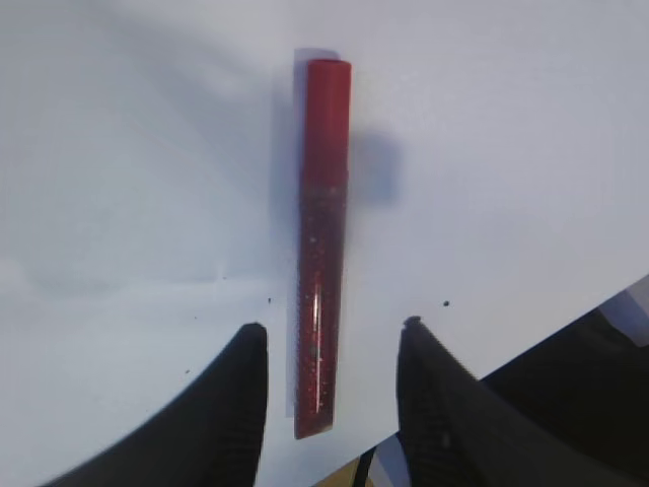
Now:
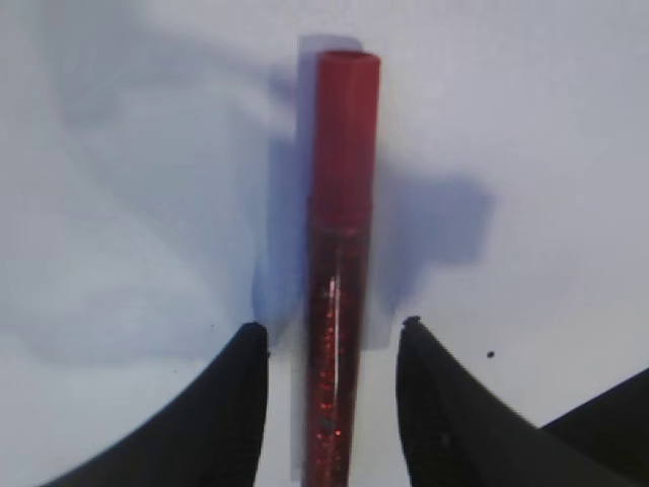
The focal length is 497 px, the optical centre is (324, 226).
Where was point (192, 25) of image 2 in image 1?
[220, 40]
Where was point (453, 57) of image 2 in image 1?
[404, 65]
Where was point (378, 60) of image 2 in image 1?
[350, 66]
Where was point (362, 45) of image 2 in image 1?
[339, 55]
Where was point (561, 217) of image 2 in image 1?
[492, 188]
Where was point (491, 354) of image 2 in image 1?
[446, 303]
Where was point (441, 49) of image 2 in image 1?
[395, 59]
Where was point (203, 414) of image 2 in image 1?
on the gripper
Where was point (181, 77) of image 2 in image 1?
[211, 76]
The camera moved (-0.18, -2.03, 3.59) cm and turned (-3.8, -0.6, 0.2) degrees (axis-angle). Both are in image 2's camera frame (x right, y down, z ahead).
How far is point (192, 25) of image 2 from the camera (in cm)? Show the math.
Match in image 1: (220, 40)
Lens distortion: small
With the camera's turn undone = (220, 40) rotated by (3.8, 0.6, -0.2) degrees = (222, 2)
Shift in x = 222 - 192 = 30 px
Pixels from centre = 222 - 324 = -102 px
Depth = (focal length * move right - pixels from centre * move ahead) / shift = (497 * (-0.18) - (-102) * 3.59) / 30 = (-89.46 - (-366.18)) / 30 = 276.72 / 30 = 9.2 cm
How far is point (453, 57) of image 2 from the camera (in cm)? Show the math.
Match in image 1: (404, 65)
Lens distortion: small
With the camera's turn undone = (404, 65) rotated by (3.8, 0.6, -0.2) degrees = (411, 27)
Shift in x = 411 - 453 = -42 px
Pixels from centre = 411 - 324 = 87 px
Depth = (focal length * move right - pixels from centre * move ahead) / shift = (497 * (-0.18) - 87 * 3.59) / (-42) = (-89.46 - 312.33) / (-42) = -401.79 / (-42) = 9.6 cm
